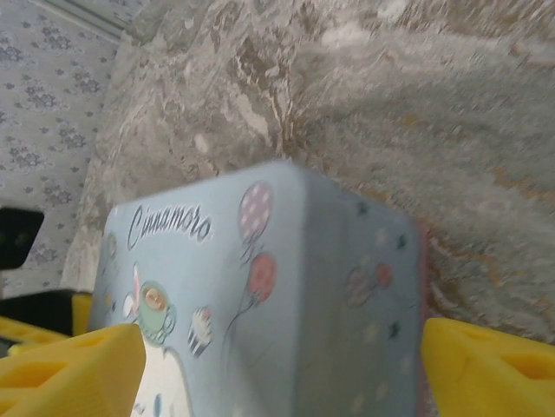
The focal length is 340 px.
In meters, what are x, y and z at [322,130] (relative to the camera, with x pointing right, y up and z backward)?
(0.025, 0.045, -0.194)

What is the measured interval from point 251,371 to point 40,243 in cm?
72.4

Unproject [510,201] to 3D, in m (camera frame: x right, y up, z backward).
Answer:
(0.081, 0.002, -0.118)

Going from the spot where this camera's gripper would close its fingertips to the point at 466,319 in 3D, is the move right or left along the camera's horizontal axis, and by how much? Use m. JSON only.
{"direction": "right", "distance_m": 0.066}

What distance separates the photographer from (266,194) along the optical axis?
9.5 centimetres

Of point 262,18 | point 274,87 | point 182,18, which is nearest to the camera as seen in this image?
point 274,87

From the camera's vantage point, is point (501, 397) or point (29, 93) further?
point (29, 93)

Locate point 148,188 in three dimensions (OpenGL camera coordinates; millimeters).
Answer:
(-145, 23, -378)

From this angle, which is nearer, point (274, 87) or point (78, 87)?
point (274, 87)

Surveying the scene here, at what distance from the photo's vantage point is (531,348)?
0.235 feet

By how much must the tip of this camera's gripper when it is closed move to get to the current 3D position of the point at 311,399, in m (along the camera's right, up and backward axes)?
(0.007, -0.009, 0.015)

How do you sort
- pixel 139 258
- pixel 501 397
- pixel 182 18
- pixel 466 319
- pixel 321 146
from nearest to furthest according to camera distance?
pixel 501 397, pixel 466 319, pixel 139 258, pixel 321 146, pixel 182 18

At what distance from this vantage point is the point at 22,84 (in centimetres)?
61.1

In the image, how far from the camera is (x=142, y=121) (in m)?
0.445

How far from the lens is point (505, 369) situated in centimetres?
6.4

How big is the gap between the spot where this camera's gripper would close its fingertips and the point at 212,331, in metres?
0.023

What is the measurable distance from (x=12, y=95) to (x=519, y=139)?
0.765m

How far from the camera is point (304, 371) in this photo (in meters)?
0.077

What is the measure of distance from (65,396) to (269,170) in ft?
0.227

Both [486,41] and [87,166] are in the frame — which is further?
[87,166]

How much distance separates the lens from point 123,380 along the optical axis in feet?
0.276

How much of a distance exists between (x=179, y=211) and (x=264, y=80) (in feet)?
0.496

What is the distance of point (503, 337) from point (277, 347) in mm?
52

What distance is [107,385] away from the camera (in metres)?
0.076

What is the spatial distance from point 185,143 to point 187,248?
8.95 inches

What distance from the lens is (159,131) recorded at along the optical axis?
1.280 feet

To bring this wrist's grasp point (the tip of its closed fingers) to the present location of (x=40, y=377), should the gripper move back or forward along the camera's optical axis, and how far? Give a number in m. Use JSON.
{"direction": "back", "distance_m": 0.020}
